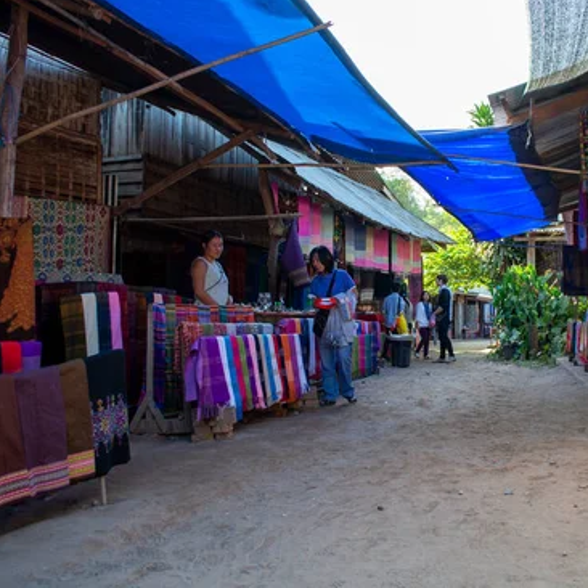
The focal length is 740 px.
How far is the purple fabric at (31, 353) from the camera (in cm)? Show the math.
Opposite edges: (30, 339), (30, 370)
True span ~ 17.0 cm
Span in the image = 370 - 339 = 31 px
Distance = focal length * true span / span in the image = 740 * 17.0 / 31 = 405.8 cm
